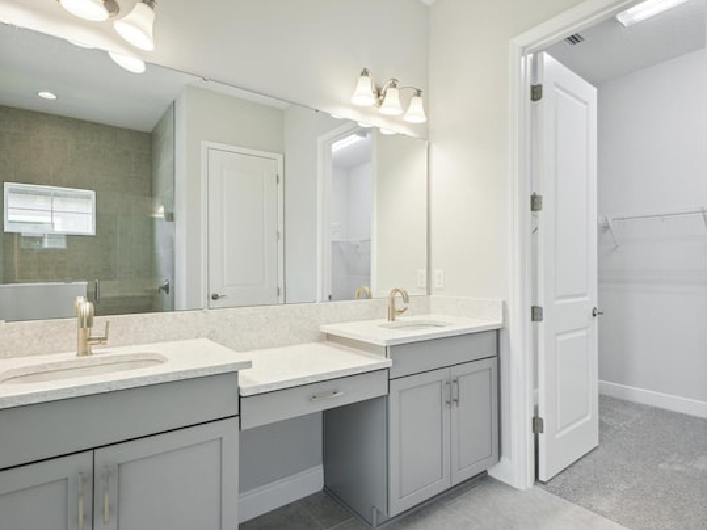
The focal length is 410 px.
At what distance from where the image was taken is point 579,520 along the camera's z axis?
6.20 feet

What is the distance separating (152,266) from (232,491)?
0.91m

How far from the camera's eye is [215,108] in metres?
1.83

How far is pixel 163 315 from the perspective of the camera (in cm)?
167

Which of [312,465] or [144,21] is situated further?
[312,465]

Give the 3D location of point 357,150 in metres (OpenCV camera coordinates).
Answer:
(0.02, -0.66, 2.34)

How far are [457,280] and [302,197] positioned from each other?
1.05 meters

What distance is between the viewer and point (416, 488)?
1.81 m

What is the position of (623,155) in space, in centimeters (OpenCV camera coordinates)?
(233, -95, 351)

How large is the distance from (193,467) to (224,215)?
105 cm

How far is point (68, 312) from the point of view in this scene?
1480mm

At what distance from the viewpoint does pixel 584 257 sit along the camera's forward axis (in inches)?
99.5

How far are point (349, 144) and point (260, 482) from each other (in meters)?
1.80

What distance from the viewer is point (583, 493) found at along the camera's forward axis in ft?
6.89

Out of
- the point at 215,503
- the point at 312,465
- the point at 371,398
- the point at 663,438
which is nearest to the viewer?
the point at 215,503

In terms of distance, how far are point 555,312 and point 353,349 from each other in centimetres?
118

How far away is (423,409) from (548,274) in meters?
1.03

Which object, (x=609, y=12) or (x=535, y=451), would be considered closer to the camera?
(x=609, y=12)

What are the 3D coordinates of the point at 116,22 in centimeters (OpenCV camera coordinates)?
(-88, -89, 149)

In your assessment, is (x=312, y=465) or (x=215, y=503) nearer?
(x=215, y=503)

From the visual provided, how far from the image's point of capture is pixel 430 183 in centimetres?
263

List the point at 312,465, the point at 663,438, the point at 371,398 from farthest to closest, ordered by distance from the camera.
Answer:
1. the point at 663,438
2. the point at 312,465
3. the point at 371,398

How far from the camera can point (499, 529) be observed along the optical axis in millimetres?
1818
